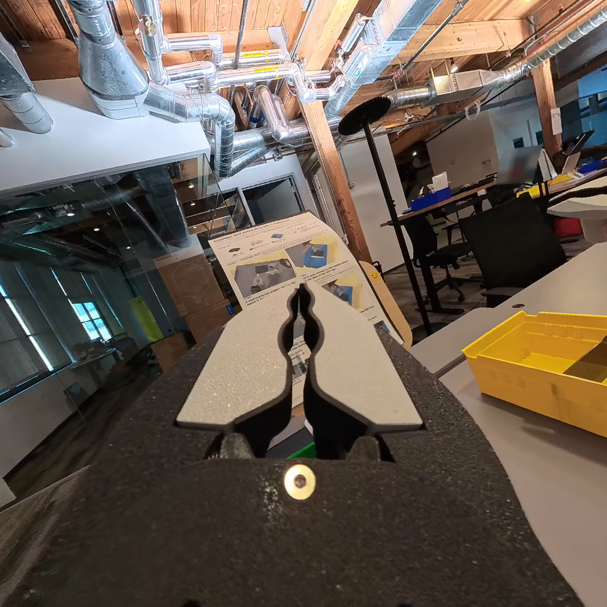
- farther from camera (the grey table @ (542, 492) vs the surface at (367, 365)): the grey table @ (542, 492)
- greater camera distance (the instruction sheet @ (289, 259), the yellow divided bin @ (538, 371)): the instruction sheet
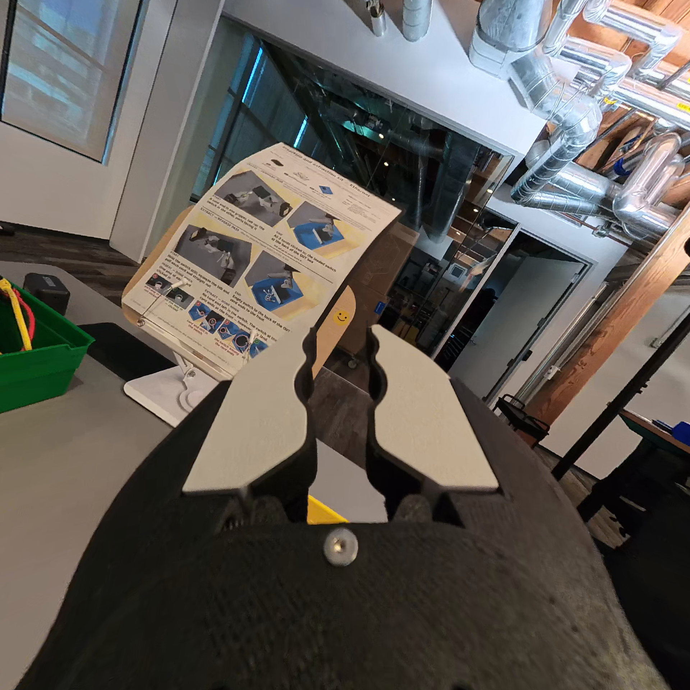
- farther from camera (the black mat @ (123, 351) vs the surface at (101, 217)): the surface at (101, 217)
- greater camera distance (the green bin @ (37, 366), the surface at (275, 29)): the surface at (275, 29)
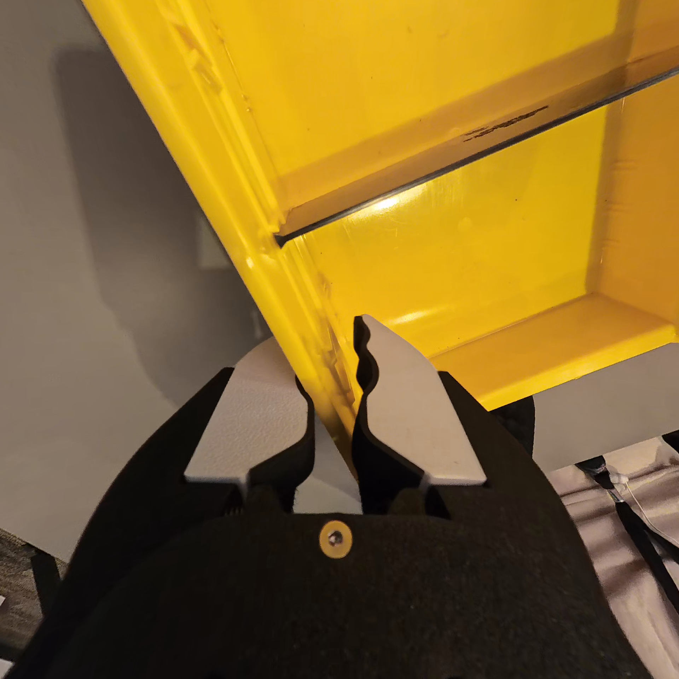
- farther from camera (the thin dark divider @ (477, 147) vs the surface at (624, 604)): the surface at (624, 604)
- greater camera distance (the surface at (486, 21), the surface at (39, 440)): the surface at (39, 440)
